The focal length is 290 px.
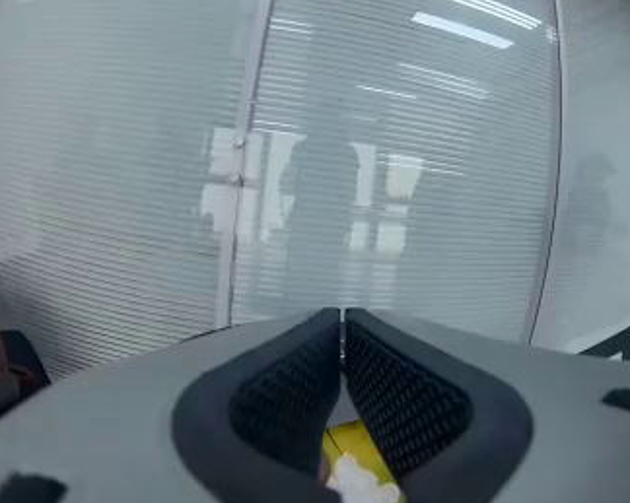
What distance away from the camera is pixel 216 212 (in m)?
0.767

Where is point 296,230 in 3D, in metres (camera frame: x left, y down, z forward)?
(0.050, -0.056, 0.800)

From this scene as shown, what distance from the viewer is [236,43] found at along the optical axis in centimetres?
64.8

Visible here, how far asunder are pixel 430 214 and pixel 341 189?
28.2cm

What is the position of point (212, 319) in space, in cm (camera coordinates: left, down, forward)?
(28.8, 20.0, 84.5)

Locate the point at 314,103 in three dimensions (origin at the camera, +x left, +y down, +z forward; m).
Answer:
(0.007, -0.393, 0.714)

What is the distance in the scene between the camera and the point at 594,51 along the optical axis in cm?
72.1

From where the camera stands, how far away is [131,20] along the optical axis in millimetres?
594

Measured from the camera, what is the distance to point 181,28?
24.40 inches

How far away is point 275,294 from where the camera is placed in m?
0.843

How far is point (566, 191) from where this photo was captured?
0.851 m

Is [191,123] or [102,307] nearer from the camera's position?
[191,123]

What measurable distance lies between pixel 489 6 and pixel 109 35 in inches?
49.00

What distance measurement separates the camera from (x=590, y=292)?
990 millimetres

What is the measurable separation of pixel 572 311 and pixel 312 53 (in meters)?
1.394

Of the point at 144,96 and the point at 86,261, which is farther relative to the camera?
the point at 86,261

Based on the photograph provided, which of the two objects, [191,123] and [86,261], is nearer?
[191,123]

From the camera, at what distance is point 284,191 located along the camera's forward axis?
77.0 centimetres

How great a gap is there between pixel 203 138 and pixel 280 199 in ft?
0.867

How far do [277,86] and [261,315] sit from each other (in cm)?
64.1

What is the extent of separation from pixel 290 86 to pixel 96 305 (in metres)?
0.863
